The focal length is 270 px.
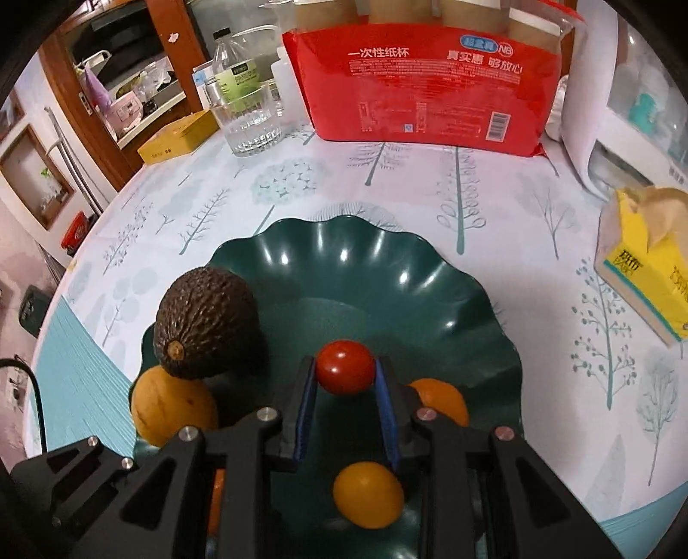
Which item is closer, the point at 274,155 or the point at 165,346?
the point at 165,346

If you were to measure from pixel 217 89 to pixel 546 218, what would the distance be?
524mm

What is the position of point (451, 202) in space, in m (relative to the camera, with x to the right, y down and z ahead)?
(0.092, -0.081, 0.203)

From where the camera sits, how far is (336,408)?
0.438ft

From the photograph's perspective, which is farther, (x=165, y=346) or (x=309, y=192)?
(x=309, y=192)

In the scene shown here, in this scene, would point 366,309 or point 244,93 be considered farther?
point 244,93

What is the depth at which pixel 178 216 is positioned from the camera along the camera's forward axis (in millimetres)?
260

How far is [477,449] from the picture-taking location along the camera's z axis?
0.063 meters

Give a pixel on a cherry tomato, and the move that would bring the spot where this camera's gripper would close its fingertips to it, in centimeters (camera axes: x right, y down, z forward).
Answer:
(345,367), offset (-0.1, -0.6, -2.0)

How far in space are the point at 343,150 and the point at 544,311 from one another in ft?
0.838

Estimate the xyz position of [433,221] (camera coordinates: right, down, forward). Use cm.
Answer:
(7.0, -5.9, 19.5)

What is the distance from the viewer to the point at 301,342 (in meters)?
0.155

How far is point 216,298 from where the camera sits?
11.8 centimetres

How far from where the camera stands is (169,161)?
37.1cm

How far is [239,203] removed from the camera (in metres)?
0.245

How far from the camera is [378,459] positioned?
4.60 inches

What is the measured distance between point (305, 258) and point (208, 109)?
442 millimetres

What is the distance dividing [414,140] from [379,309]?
0.703 ft
